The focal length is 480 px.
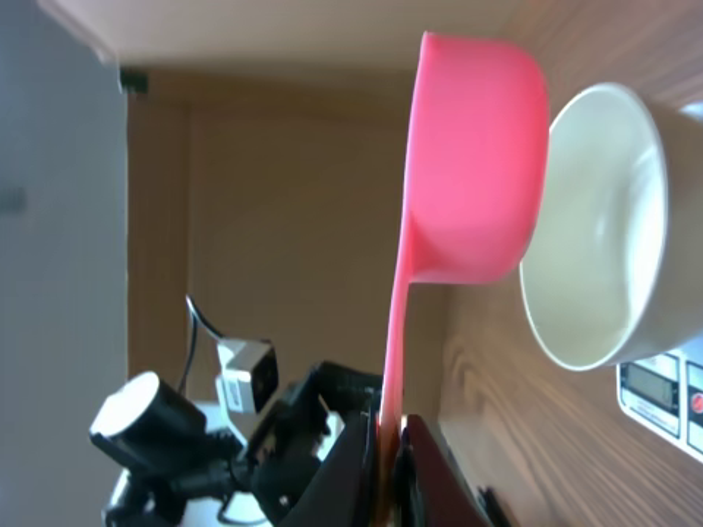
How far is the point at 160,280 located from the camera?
43.97 inches

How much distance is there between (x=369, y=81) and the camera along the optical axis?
105.3 cm

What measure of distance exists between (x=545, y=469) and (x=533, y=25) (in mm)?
575

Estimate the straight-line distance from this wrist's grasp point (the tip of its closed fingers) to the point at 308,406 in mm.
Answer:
323

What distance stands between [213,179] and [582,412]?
904mm

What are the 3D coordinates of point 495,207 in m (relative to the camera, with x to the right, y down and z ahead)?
(0.031, -0.012, 0.098)

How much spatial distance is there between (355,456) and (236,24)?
937 millimetres

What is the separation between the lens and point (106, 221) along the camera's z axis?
2.454m

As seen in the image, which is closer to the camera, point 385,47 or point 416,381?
point 385,47

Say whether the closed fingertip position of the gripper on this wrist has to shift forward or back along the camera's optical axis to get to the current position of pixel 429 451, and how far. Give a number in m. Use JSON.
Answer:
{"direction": "back", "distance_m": 0.020}

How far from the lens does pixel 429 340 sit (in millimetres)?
1094

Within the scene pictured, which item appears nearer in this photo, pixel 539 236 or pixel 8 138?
pixel 539 236

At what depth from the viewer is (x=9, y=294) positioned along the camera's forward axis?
2496 mm

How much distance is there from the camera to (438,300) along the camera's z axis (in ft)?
3.549

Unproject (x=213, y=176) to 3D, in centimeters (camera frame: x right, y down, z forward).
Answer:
(-30.8, -19.6, 109.4)

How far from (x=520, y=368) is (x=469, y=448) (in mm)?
297

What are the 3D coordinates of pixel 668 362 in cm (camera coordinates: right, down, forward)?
(21.1, 6.6, 29.8)

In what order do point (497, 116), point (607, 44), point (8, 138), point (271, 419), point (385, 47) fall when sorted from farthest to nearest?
point (8, 138)
point (385, 47)
point (607, 44)
point (271, 419)
point (497, 116)

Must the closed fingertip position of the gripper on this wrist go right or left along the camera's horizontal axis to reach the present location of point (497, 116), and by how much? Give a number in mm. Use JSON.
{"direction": "right", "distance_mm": 24}

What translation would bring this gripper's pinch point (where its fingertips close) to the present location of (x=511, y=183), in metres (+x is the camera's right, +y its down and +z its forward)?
(0.026, -0.051, 0.003)

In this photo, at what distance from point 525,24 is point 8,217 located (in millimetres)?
2637

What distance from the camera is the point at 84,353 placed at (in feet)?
8.278

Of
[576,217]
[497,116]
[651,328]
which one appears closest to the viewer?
[497,116]

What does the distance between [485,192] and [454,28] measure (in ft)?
2.652

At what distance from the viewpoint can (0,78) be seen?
93.92 inches

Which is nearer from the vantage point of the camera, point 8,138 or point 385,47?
point 385,47

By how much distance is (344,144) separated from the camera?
106.9cm
